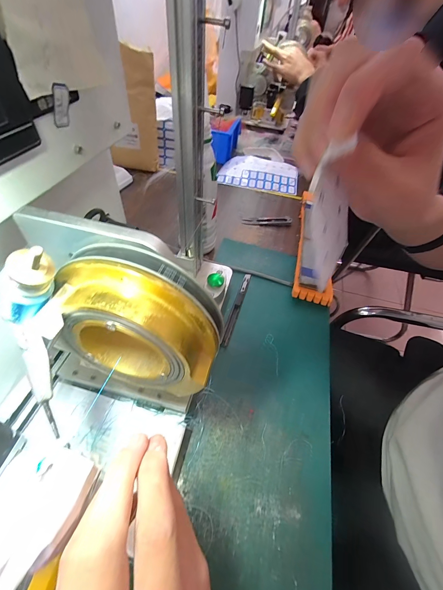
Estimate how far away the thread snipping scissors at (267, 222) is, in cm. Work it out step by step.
Edges: (242, 221), (292, 221)
True size across the view ≈ 10.5 cm
Apparent size = 292 - 242 = 50 px
Focal length ≈ 270 px
Distance = focal length × true size / apparent size = 270 × 10.5 / 50 = 56.7 cm
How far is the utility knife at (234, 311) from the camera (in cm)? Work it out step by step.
Edges: (248, 273), (222, 347)
True size across the view ≈ 11.9 cm
Apparent size = √((248 - 222)² + (347 - 273)²) = 78 px
Distance = focal length × true size / apparent size = 270 × 11.9 / 78 = 41.2 cm
